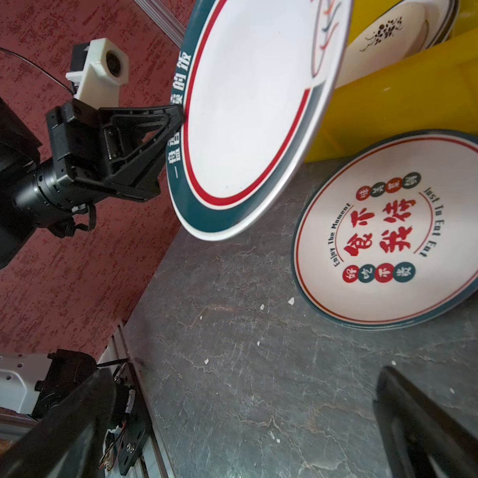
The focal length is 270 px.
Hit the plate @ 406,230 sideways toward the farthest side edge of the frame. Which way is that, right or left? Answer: left
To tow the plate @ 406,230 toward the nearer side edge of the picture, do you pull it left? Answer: no
